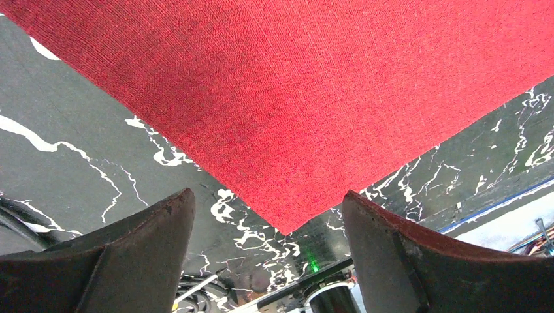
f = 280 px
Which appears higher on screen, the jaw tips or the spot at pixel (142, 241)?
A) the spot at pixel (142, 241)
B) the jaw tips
B) the jaw tips
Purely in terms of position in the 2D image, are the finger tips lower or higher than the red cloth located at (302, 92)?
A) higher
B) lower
B) lower
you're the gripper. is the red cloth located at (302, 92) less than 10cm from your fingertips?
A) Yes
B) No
A) Yes
